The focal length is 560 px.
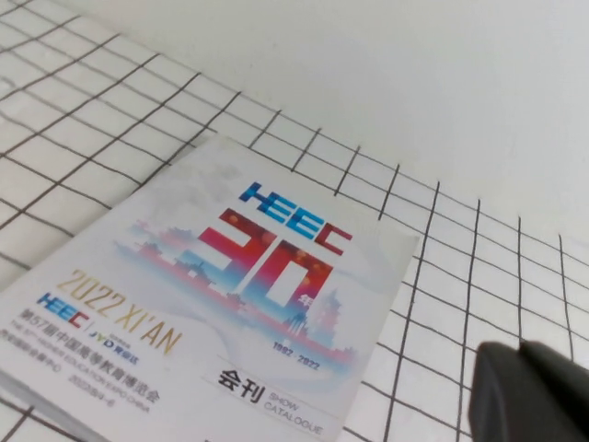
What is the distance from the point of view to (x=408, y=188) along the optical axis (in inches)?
23.47

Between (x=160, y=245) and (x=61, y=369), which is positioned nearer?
(x=61, y=369)

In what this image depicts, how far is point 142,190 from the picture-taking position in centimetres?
44.1

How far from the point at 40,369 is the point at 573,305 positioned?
47.5cm

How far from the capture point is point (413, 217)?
0.561 m

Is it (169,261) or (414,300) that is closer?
(169,261)

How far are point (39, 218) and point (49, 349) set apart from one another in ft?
0.399

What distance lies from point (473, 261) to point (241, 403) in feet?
0.989

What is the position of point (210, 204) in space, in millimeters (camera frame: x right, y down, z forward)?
(-67, -23, 455)

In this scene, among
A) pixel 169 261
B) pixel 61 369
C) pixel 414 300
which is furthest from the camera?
pixel 414 300

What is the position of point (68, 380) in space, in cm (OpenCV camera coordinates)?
(-12.4, 8.2, 31.2)

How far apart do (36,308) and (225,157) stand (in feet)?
0.743

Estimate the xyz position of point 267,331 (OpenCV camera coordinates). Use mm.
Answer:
(-17, 67, 379)

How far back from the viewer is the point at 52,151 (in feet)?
1.503

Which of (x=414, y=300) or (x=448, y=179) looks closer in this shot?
(x=414, y=300)

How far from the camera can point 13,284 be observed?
0.344 meters

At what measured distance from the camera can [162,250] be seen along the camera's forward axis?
1.316ft

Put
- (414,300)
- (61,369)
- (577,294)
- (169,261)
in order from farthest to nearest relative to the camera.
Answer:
(577,294)
(414,300)
(169,261)
(61,369)

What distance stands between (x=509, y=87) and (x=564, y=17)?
7.7 cm

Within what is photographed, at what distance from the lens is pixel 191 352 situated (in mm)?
349

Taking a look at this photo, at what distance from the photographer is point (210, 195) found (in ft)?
1.517

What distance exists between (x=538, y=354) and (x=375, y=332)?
306 mm

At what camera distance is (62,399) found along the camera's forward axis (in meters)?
0.304
